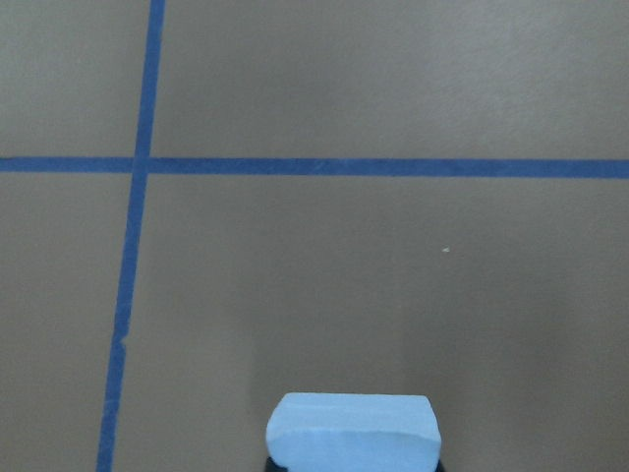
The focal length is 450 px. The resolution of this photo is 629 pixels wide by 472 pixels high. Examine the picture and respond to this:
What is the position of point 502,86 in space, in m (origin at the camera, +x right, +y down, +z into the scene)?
(0.111, -0.088, 0.268)

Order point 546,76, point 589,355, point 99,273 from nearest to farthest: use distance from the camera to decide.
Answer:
point 589,355
point 546,76
point 99,273

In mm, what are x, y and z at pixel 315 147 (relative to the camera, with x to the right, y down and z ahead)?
(1, -54, 282)

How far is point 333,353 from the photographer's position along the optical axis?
0.26m

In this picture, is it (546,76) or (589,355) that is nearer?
(589,355)

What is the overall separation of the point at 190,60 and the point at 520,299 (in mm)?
254

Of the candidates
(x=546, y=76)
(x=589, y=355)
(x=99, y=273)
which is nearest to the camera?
(x=589, y=355)

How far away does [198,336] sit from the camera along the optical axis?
0.910 feet

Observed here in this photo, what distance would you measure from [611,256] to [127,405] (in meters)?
0.29

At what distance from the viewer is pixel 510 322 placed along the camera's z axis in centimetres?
25.0

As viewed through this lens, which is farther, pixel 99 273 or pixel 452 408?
pixel 99 273

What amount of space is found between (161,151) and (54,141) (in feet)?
0.26

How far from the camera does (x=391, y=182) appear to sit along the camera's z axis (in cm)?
27.1

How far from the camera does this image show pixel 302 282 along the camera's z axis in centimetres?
27.2

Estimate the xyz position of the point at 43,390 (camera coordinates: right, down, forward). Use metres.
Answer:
(-0.170, 0.098, 0.284)

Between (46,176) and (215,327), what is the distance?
6.21 inches

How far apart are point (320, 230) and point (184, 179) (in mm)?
95

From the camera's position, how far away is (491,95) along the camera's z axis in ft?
0.88

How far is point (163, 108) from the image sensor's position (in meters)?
0.30

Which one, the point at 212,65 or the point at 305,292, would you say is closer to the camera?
the point at 305,292

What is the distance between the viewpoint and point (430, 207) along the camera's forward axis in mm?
265

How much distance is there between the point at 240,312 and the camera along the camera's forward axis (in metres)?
0.28

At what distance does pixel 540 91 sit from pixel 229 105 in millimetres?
189
